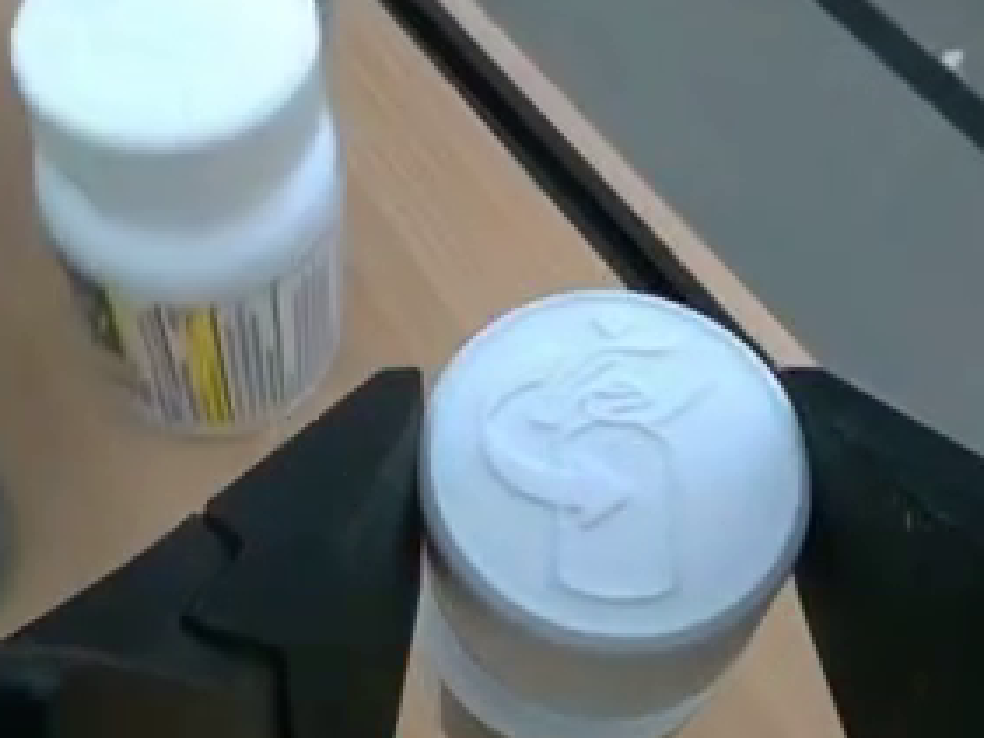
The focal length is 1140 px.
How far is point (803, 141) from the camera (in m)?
1.395
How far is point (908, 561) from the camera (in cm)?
7.8
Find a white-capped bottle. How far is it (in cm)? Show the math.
Location: (169, 22)
Endpoints: (41, 203), (339, 156)
Size in the image = √((339 - 41)² + (203 - 156)²) = 302 px
Real size ≈ 4.6 cm
Distance from the camera = focal length × real size / size in the image = 1140 × 4.6 / 302 = 17.4 cm
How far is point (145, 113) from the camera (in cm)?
15.5
